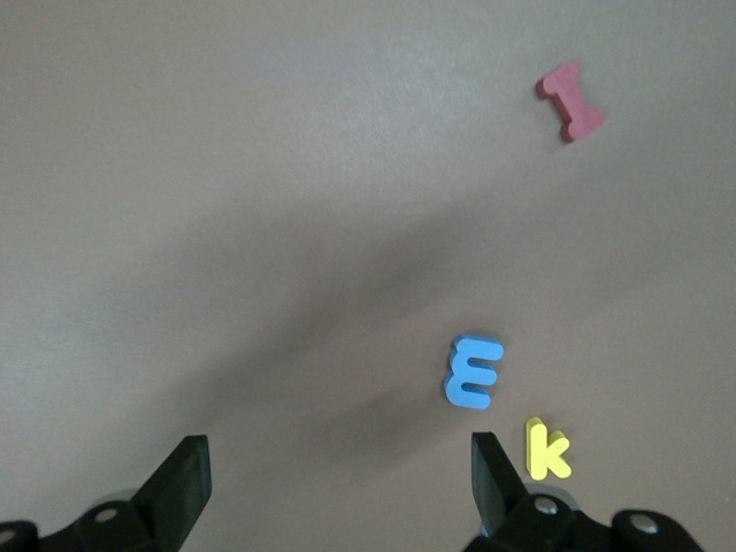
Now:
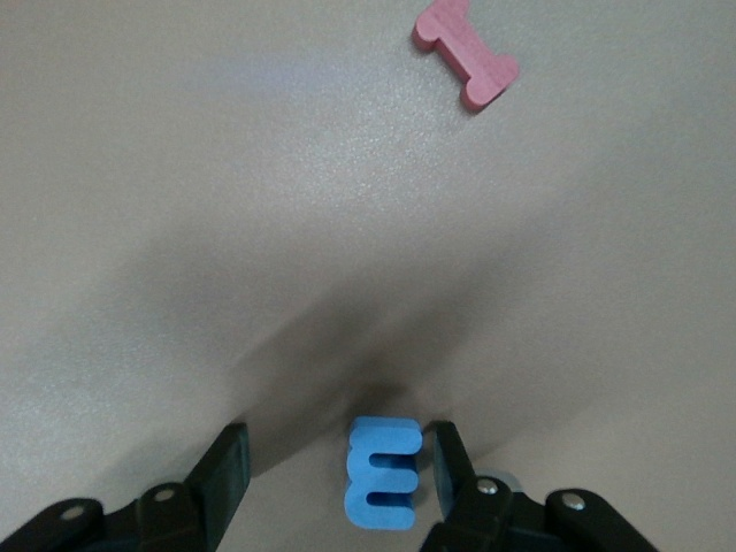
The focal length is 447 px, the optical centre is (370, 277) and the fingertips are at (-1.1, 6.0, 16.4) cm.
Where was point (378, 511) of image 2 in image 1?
[468, 395]
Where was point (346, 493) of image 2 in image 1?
[449, 381]
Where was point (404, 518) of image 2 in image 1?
[483, 401]
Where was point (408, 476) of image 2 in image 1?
[491, 374]
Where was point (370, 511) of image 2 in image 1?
[462, 394]
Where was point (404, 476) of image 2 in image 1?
[488, 374]
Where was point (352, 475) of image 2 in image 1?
[454, 370]
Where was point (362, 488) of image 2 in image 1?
[459, 379]
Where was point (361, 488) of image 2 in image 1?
[459, 379]
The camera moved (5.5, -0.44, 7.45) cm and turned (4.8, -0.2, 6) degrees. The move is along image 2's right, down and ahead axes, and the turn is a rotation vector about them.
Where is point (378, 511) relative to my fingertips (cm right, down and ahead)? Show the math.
In image 1: (468, 395)
Lens distortion: small
Corrected for the turn = (468, 395) rotated by (-4.8, 0.2, -6) degrees = (486, 425)
Disparity in x = 486 − 378 = 108 px
Pixels from centre = 486 − 370 = 116 px
Depth = (focal length × move right − pixels from centre × move ahead) / disparity = (447 × 5.5 − 116 × 7.45) / 108 = (2458.5 − 864.2) / 108 = 1594.3 / 108 = 14.8 cm
Right of the camera = (x − centre x) × depth / focal length = (378 − 370) × 14.8 / 447 = 0.3 cm
Down from the camera = (y − centre y) × depth / focal length = (511 − 277) × 14.8 / 447 = 7.7 cm
From the fingertips = (right, down, depth) − fingertips = (0.3, 7.7, 14.8) − (-1.1, 6.0, 16.4) = (1.4, 1.7, -1.6) cm
Between the fingers? maybe
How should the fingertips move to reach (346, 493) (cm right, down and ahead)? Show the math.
In image 1: (449, 381)
Lens distortion: small
Corrected for the turn = (449, 381) rotated by (-4.8, 0.2, -6) degrees = (465, 412)
Disparity in x = 465 − 346 = 119 px
Pixels from centre = 465 − 370 = 95 px
Depth = (focal length × move right − pixels from centre × move ahead) / disparity = (447 × 5.5 − 95 × 7.45) / 119 = (2458.5 − 707.75) / 119 = 1750.75 / 119 = 14.7 cm
Right of the camera = (x − centre x) × depth / focal length = (346 − 370) × 14.7 / 447 = -0.8 cm
Down from the camera = (y − centre y) × depth / focal length = (493 − 277) × 14.7 / 447 = 7.1 cm
From the fingertips = (right, down, depth) − fingertips = (-0.8, 7.1, 14.7) − (-1.1, 6.0, 16.4) = (0.3, 1.1, -1.7) cm
Between the fingers? maybe
